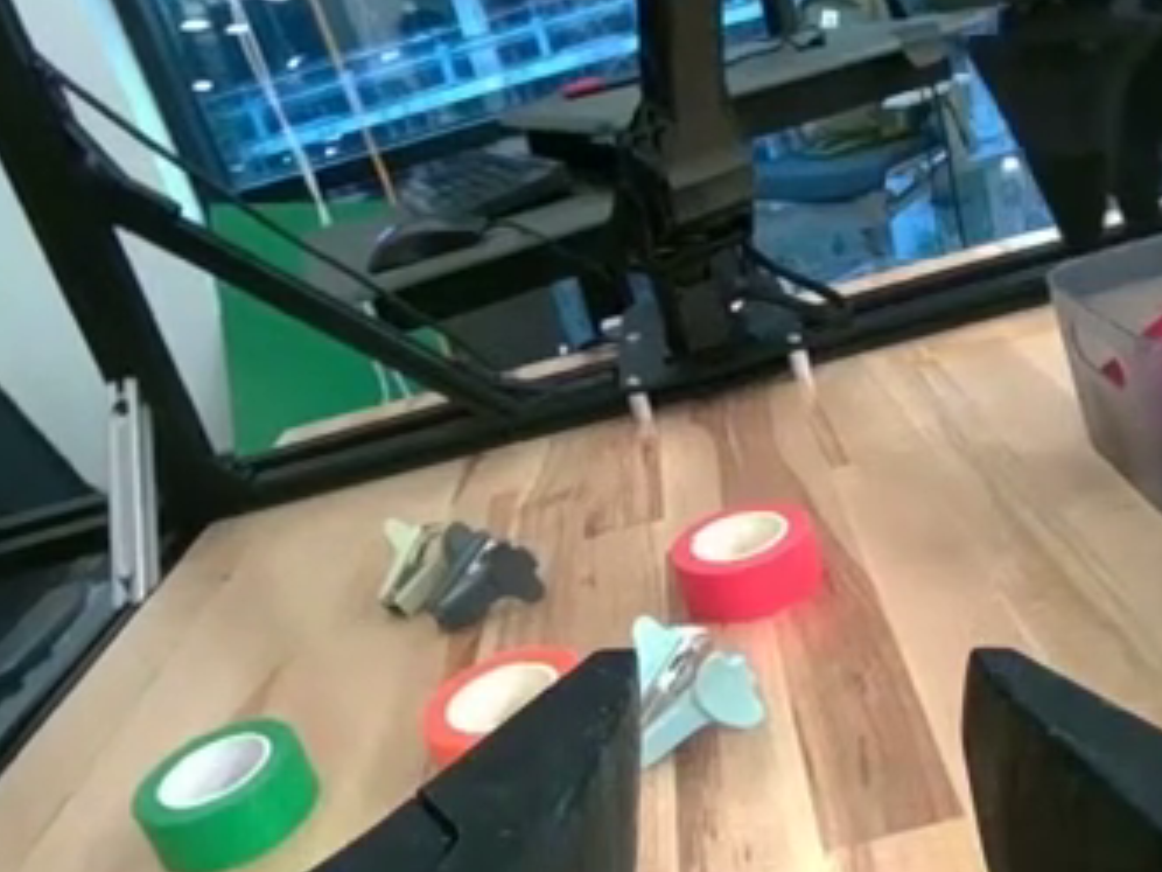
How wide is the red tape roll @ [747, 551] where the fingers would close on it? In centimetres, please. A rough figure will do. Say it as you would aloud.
six centimetres

